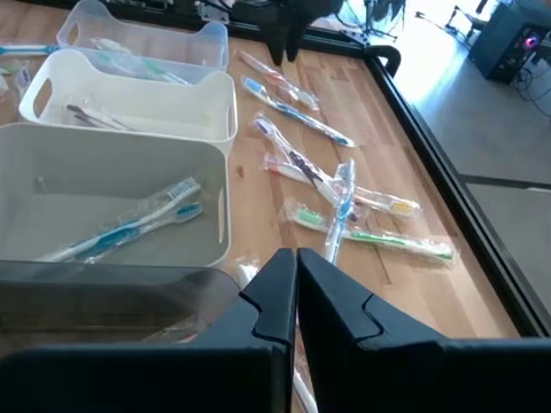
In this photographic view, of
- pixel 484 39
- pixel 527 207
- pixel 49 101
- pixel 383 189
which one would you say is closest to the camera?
pixel 49 101

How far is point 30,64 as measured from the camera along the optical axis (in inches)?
19.03

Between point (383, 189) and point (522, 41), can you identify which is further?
point (522, 41)

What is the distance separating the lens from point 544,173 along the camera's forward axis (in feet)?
7.655

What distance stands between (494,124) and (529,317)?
106.21 inches

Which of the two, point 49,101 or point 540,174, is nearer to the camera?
point 49,101

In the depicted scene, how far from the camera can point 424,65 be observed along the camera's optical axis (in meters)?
3.101

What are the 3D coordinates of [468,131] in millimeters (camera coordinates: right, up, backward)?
(1280, 498, -2483)

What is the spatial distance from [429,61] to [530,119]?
922mm

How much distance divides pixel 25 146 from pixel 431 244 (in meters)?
0.421

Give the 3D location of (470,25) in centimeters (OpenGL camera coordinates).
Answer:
(184.7, 171.7, -353.7)

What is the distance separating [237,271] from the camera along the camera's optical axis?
354 millimetres

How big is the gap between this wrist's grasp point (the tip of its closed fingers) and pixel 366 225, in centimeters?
34.2

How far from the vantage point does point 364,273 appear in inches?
15.37

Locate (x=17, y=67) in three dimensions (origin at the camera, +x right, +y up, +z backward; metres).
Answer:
(-0.334, 0.181, -0.471)

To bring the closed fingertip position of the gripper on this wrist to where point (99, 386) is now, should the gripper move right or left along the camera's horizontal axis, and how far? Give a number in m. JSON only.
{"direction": "left", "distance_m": 0.025}

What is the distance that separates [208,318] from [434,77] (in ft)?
10.480

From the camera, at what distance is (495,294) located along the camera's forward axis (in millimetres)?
414

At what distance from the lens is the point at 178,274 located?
256mm

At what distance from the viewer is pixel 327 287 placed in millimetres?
81

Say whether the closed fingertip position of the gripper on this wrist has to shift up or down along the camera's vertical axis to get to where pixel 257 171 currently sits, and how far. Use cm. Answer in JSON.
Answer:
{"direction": "up", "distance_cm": 6.0}

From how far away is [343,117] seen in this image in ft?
1.930

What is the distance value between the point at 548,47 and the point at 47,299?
12.589ft

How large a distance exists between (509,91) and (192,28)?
3.301m

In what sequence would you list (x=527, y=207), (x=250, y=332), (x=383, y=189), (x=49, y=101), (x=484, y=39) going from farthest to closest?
(x=484, y=39) > (x=527, y=207) > (x=383, y=189) > (x=49, y=101) > (x=250, y=332)

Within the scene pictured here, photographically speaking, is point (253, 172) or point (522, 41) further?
point (522, 41)

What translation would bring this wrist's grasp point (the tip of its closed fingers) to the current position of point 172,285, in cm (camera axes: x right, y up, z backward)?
(-8.1, -3.8, -15.3)
